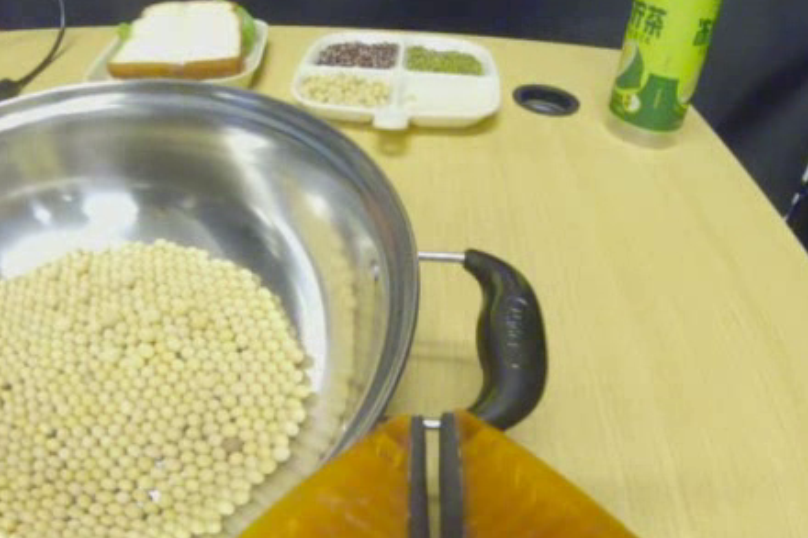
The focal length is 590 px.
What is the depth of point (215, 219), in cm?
27.6
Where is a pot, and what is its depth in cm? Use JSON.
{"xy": [112, 162], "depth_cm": 28.2}
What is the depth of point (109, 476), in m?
0.168
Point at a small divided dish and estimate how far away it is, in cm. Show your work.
Position in the image: (397, 98)
Opposite edges: (295, 76), (500, 86)
Span in the image = sqrt((500 - 295)^2 + (86 - 76)^2) = 205 px
Actual span ≈ 16.6 cm
Depth = focal length * actual span / span in the image = 590 * 16.6 / 205 = 47.8 cm
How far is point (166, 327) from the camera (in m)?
0.230
